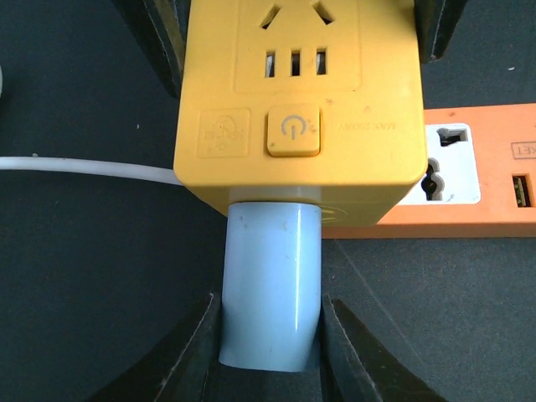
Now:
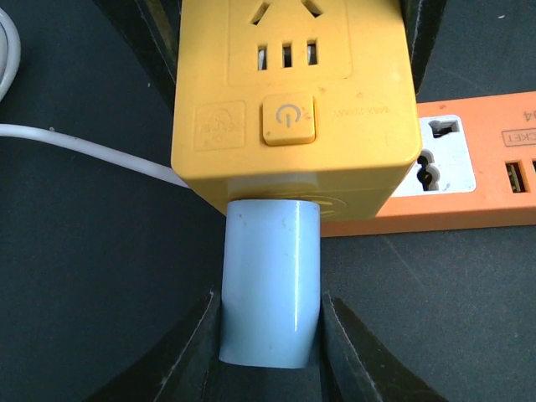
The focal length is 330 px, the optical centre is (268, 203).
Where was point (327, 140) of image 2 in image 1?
moved
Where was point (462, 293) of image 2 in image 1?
[466, 375]
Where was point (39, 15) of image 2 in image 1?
[25, 45]
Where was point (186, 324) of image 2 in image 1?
on the gripper
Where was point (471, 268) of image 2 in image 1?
[476, 347]
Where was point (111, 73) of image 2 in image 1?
[98, 111]
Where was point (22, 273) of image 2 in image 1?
out of view
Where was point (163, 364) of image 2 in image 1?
on the gripper
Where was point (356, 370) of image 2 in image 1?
on the gripper
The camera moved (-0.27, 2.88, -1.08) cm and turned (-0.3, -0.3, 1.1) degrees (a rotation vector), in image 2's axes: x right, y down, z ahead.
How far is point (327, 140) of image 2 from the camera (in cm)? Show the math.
Match in image 1: it moved, so can't triangulate
Estimated depth ≈ 7.5 cm
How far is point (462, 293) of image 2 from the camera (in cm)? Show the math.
Match in image 1: (466, 375)
Lens distortion: small
Without the rotation = (466, 375) rotated by (0.3, 0.3, -1.1) degrees = (471, 370)
Shift in y = 370 - 293 = 77 px
Pixels from centre = 370 - 203 = 167 px
Depth = (focal length * move down - pixels from centre * move ahead) / shift = (330 * 2.88 - 167 * (-1.08)) / 77 = (950.4 - (-180.36)) / 77 = 1130.76 / 77 = 14.7 cm
